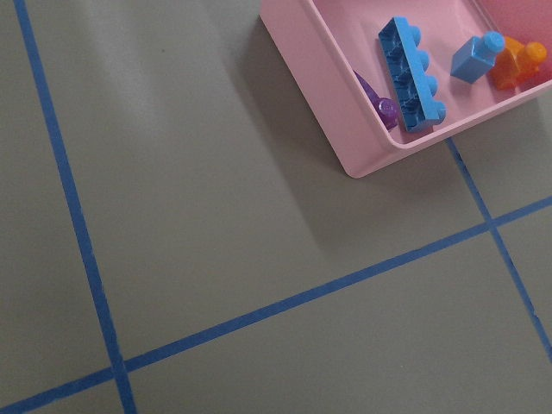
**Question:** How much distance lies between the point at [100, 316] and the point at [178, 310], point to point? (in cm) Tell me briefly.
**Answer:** About 6.4 cm, straight-line.

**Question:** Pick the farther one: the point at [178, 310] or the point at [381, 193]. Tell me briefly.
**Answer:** Looks like the point at [381, 193].

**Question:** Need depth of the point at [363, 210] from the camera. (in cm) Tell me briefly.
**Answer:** I'd say 41.5 cm.

